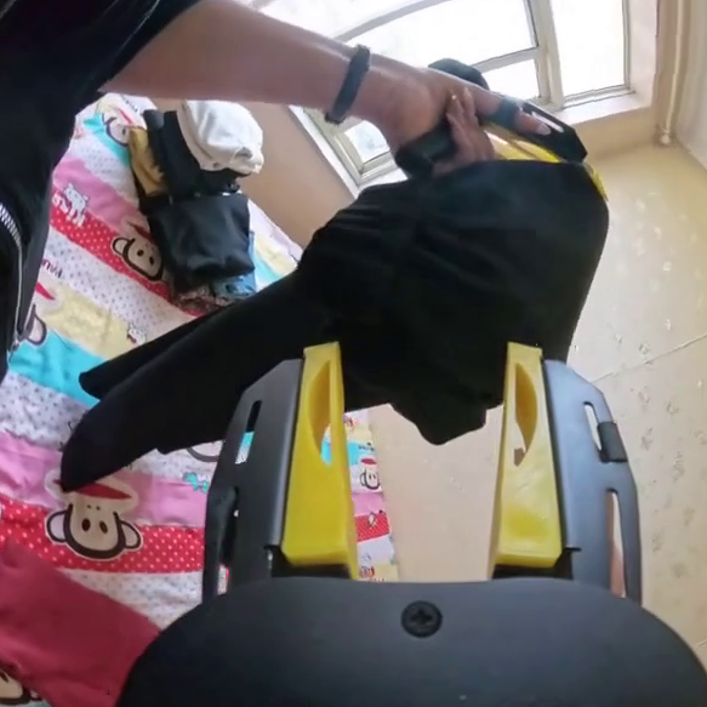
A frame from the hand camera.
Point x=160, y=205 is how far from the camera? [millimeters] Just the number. 781
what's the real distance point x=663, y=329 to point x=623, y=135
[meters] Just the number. 1.287
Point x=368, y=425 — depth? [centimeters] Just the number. 152.5
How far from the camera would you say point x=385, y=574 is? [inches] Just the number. 45.5
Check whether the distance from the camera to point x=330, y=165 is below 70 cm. no
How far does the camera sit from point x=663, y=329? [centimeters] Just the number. 103.2
